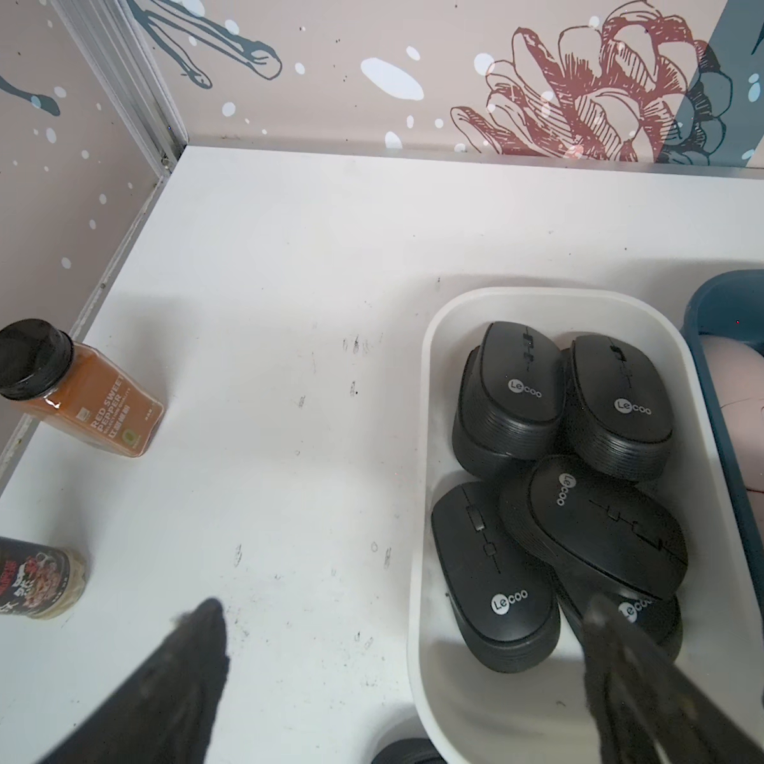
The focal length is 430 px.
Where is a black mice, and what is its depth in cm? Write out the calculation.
Pixel: (502, 598)
Edges: (449, 589), (537, 564)
Apparent size = √((537 − 449)² + (589 − 564)²) = 91 px
True size ≈ 5.1 cm
Distance = focal length × true size ÷ apparent size = 430 × 5.1 ÷ 91 = 24.1 cm
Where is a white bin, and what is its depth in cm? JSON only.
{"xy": [494, 717], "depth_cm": 23.4}
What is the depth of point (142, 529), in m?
0.29
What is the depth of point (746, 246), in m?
0.38
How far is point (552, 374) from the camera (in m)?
0.27
